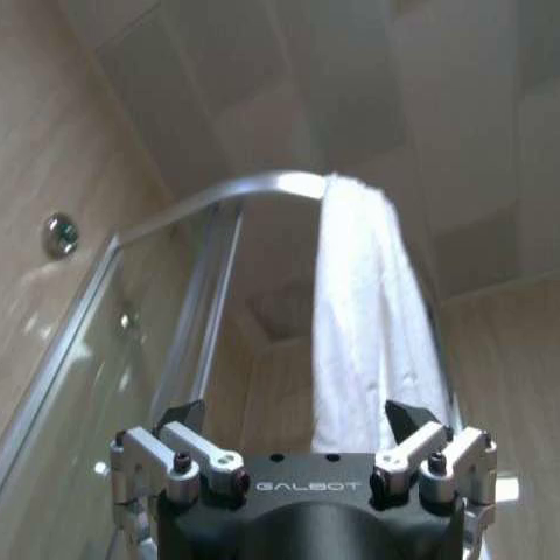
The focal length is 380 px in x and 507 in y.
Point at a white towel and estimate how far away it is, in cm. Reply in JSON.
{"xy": [375, 350], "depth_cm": 63.5}
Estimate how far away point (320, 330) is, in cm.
66.4
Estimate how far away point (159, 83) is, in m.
1.245
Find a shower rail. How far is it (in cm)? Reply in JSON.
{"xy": [298, 183], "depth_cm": 96.2}
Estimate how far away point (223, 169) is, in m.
1.387
